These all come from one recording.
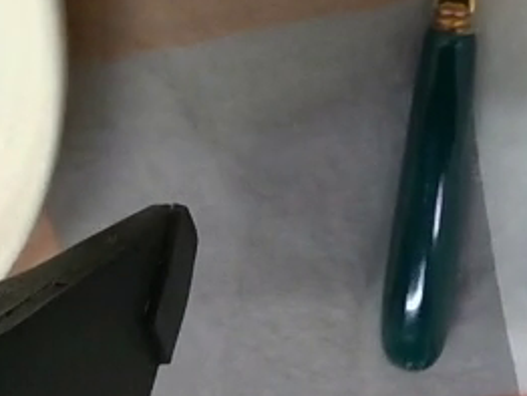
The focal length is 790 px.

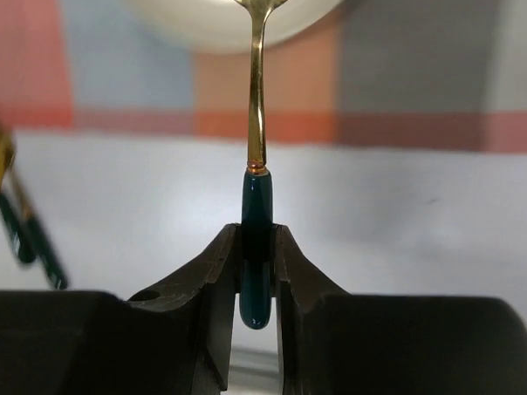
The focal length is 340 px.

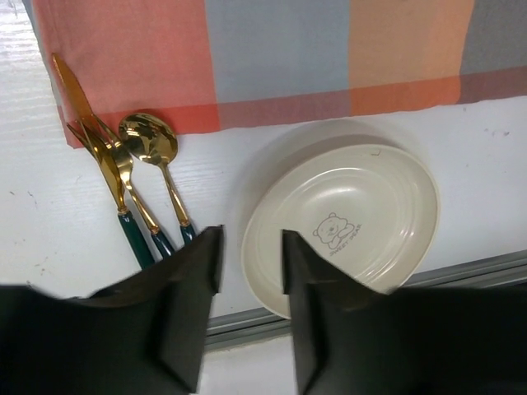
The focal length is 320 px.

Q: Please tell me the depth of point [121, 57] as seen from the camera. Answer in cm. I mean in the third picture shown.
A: 21.0
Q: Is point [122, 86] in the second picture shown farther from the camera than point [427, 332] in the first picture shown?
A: Yep.
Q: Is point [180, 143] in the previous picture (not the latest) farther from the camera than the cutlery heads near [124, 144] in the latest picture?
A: Yep.
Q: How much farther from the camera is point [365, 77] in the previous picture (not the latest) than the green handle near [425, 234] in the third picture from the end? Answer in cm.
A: 5.7
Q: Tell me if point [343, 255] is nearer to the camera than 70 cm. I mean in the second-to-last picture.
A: Yep.
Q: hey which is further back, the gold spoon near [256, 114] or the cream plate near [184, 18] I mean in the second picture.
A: cream plate
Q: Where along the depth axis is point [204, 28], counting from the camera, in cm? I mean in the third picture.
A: 21.3
